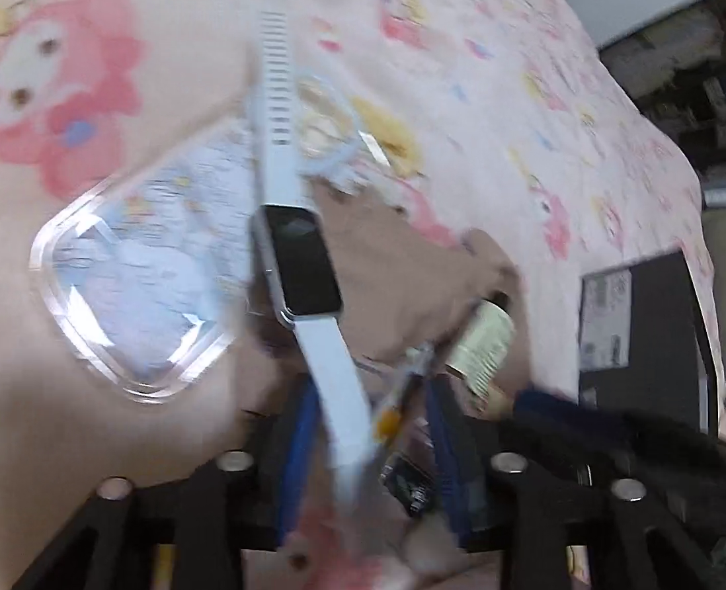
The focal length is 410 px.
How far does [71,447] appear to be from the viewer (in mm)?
93

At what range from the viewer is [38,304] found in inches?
3.67

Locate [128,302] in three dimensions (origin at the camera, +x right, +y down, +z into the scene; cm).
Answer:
(-7.3, 0.3, 11.2)

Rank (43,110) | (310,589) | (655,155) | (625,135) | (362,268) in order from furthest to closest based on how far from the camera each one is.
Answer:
(655,155) > (625,135) > (362,268) > (310,589) > (43,110)

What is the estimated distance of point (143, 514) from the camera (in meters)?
0.066

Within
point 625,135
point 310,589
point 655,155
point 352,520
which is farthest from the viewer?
point 655,155

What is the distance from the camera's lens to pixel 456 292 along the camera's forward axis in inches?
8.01

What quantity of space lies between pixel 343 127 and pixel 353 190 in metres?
0.034

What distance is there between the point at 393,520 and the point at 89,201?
0.167 m

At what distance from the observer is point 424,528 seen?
0.161 m

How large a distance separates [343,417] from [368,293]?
5.7 cm

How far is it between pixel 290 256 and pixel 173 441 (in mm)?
73

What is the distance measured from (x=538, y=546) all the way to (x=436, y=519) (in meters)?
0.125

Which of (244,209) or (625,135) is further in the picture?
(625,135)

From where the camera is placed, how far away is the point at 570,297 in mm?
317

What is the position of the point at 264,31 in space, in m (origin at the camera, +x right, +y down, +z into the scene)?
(-0.046, -0.121, 0.156)

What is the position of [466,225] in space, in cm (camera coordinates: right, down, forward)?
(5.8, -3.9, 22.3)

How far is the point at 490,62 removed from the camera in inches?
13.48

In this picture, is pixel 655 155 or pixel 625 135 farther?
pixel 655 155

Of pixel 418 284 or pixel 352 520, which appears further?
pixel 418 284

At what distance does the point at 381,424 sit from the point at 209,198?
0.364ft

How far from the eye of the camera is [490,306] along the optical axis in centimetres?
21.1

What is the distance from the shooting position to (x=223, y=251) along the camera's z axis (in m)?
0.135
